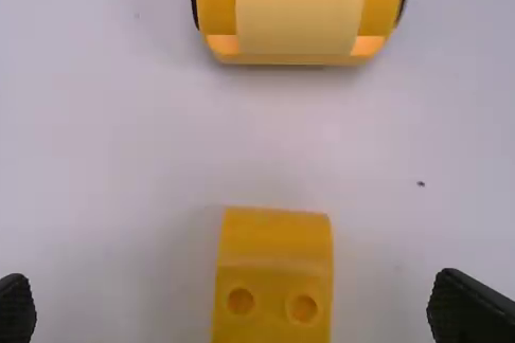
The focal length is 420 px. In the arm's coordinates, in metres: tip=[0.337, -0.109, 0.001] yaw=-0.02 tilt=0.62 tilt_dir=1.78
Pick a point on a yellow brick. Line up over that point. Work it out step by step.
Yellow brick: at (273, 305)
Spot straight below the gripper: (239, 285)
Offset right in the picture ≈ 0.008 m
Offset up in the picture ≈ -0.005 m
Picture right, in the arm's axes = (cos(yaw), sin(yaw)) = (cos(-0.02), sin(-0.02)) = (1.000, -0.020)
Picture up, in the arm's axes = (-sin(yaw), cos(yaw)) = (0.020, 1.000)
Move = offset right × picture right + offset up × picture up = 0.008 × (1.000, -0.020) + (-0.005) × (0.020, 1.000) = (0.008, -0.005) m
Goal = tip + move = (0.337, -0.109) + (0.008, -0.005) = (0.345, -0.114) m
Distance to move = √(0.008² + (-0.005)²) = 0.009 m
Lined up before moving (within 0.02 m)? 0.009 < 0.02, so yes
